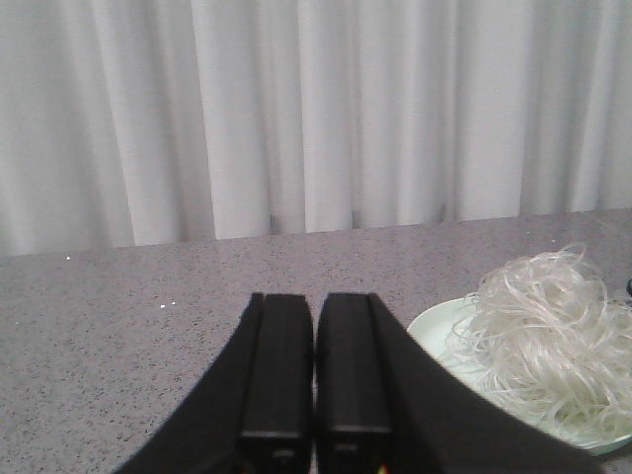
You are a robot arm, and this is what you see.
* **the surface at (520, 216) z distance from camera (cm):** 72
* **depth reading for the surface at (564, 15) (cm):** 67
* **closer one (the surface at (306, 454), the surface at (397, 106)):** surface at (306, 454)
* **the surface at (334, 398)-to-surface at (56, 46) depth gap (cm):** 56
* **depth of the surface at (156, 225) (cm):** 70
